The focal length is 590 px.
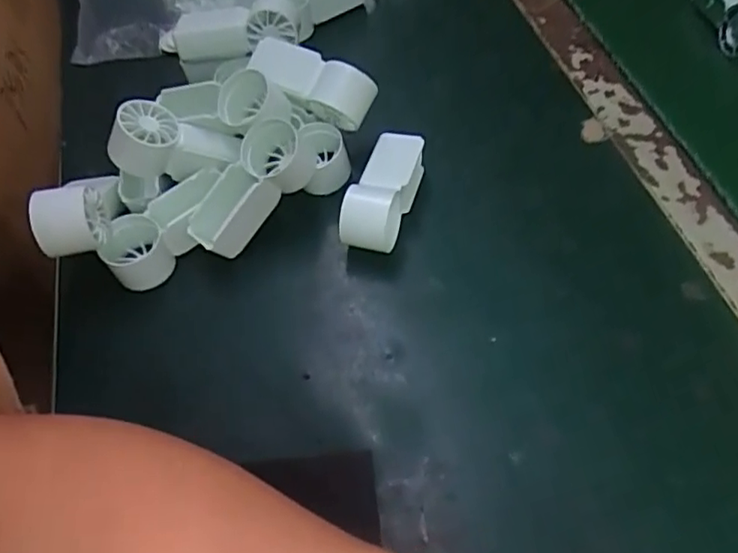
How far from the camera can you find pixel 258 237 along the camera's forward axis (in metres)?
0.402

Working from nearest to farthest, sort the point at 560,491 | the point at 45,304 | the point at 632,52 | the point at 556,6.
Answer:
the point at 560,491
the point at 45,304
the point at 556,6
the point at 632,52

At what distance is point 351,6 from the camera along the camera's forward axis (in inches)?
22.08

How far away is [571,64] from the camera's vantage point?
0.486 m

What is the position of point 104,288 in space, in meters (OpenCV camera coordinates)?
(-0.168, 0.007, 0.375)

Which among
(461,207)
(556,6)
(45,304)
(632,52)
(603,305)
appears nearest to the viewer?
(603,305)

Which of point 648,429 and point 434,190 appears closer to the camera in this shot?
point 648,429

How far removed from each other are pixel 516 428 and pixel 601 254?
0.129 metres

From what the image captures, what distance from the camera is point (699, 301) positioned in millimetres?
360

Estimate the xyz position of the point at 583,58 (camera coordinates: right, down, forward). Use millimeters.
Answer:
(177, -180, 490)

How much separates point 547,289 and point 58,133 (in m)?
0.383

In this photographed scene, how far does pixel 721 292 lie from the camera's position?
36.4cm

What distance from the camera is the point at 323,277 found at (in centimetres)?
38.9

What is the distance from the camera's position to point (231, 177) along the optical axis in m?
0.382

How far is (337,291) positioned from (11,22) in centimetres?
32.3

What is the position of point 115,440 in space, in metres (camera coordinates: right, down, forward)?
(-0.113, 0.073, 0.264)

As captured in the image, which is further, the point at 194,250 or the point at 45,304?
the point at 45,304

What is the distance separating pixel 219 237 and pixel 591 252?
237 millimetres

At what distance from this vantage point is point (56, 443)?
10.06 inches

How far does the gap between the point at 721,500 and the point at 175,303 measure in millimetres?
332

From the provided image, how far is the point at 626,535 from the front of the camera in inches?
11.65

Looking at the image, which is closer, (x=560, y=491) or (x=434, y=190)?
(x=560, y=491)

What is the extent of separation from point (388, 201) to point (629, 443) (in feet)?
0.633
